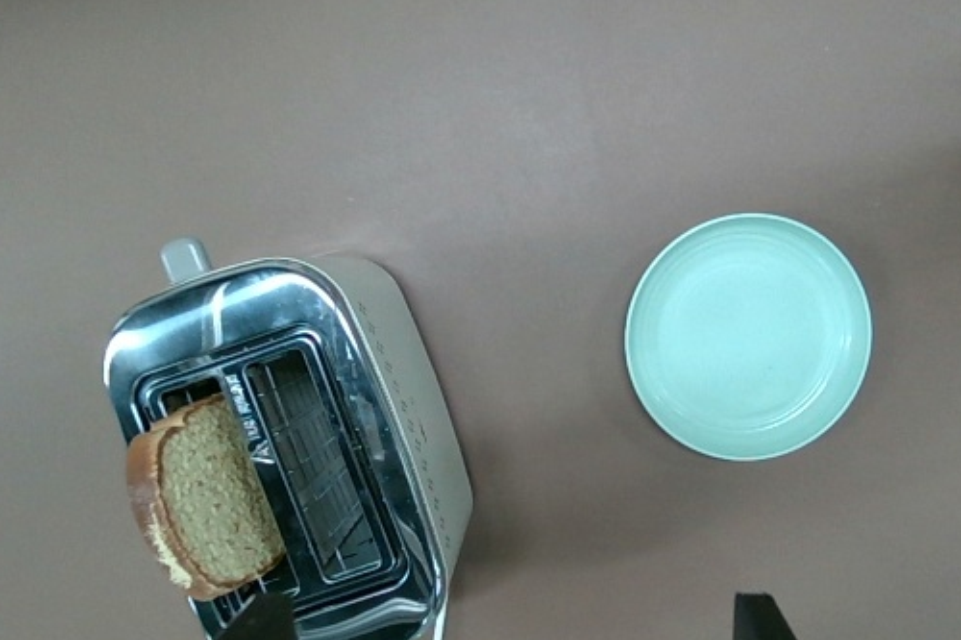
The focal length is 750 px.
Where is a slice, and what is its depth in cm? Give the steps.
Pixel: (200, 506)
Edges: (167, 417), (231, 588)
Size in pixels = sqrt((231 - 167)^2 + (588 - 417)^2) = 183 px
Physical size: about 10.1 cm
Distance from the camera = focal length * physical size / size in pixels = 750 * 10.1 / 183 = 41.4 cm
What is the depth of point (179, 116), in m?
0.587
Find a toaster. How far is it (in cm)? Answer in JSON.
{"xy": [312, 346], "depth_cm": 42.7}
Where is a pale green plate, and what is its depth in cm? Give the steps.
Pixel: (746, 320)
Edges: (660, 425), (836, 249)
Size in pixels = sqrt((836 - 660)^2 + (425 - 249)^2) = 249 px
Physical size: about 19.9 cm
Distance from the camera = focal length * physical size / size in pixels = 750 * 19.9 / 249 = 59.9 cm
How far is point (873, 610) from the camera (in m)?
0.642
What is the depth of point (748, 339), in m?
0.610
